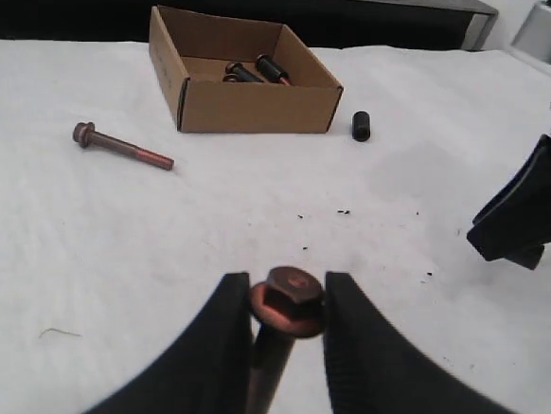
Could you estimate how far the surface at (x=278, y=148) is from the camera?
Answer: 41.7 cm
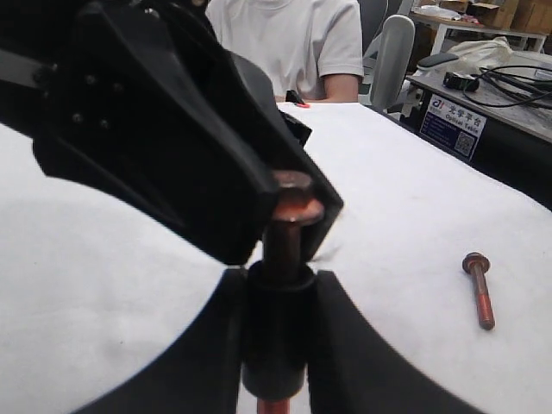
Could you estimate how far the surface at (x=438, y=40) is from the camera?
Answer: 340.8 cm
